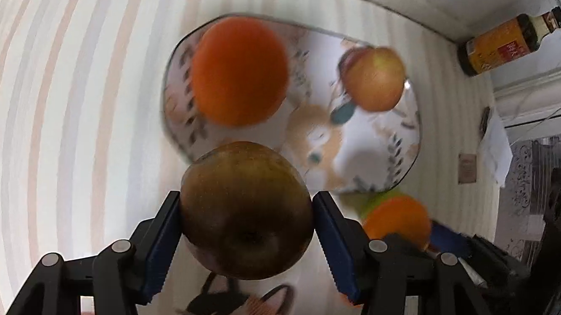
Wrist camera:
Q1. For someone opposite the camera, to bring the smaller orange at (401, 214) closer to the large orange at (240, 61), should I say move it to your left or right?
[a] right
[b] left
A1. a

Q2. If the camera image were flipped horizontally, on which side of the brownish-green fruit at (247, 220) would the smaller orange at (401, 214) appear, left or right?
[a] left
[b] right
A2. a

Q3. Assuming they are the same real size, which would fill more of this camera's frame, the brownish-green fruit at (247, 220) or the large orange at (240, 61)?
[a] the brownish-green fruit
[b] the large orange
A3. a

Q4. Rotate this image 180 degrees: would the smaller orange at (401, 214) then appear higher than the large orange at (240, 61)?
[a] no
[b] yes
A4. b

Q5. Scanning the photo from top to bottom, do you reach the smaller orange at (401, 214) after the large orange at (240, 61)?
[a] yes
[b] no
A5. a

